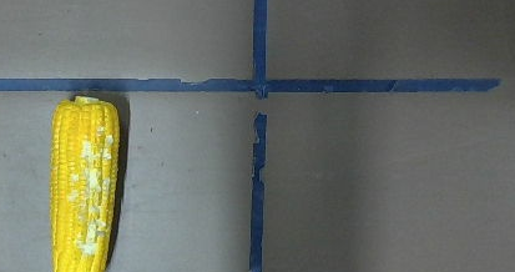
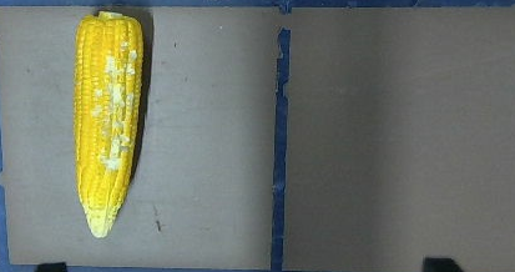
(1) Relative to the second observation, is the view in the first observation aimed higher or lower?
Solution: Higher.
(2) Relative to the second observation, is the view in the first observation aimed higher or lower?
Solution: Higher.
